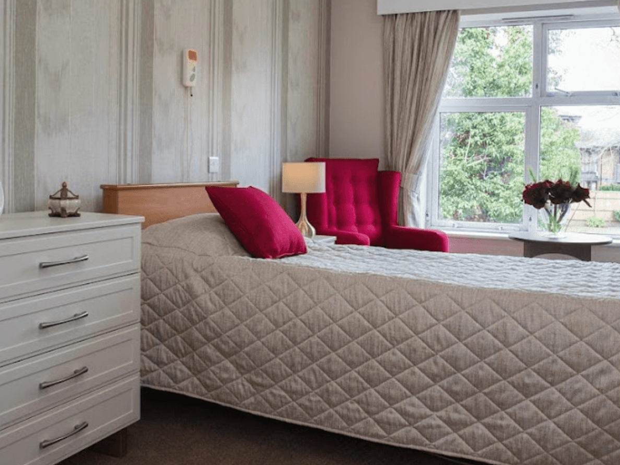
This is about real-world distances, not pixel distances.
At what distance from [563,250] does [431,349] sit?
1819mm

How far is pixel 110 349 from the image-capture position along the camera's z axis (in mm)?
2224

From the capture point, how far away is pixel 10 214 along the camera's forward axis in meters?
2.36

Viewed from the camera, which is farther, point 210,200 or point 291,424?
point 210,200

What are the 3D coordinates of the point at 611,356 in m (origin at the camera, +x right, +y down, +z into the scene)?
(0.89, 0.36, 1.83)

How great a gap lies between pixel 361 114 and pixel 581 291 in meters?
2.94

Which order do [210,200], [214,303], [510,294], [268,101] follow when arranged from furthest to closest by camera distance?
[268,101], [210,200], [214,303], [510,294]

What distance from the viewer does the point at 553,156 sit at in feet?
14.3

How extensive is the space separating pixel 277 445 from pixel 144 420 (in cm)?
58

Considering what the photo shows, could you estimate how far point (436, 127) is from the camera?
15.4 feet

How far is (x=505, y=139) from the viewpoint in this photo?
14.8 feet

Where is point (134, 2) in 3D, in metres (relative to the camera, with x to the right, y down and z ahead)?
(-0.80, -1.06, 2.92)

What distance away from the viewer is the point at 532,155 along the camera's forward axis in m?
4.42

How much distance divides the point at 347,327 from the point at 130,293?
76cm

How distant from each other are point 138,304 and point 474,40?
3.32 m

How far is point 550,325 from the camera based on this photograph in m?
1.91

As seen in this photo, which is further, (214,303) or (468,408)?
(214,303)

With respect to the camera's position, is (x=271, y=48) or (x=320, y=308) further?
(x=271, y=48)

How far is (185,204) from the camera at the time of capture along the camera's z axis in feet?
10.5

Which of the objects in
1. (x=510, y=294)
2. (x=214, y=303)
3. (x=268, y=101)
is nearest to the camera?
(x=510, y=294)

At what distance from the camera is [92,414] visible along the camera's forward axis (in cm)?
216

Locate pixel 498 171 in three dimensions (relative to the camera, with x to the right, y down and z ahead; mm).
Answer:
(1394, -453, 4554)

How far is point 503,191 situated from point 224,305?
2818mm
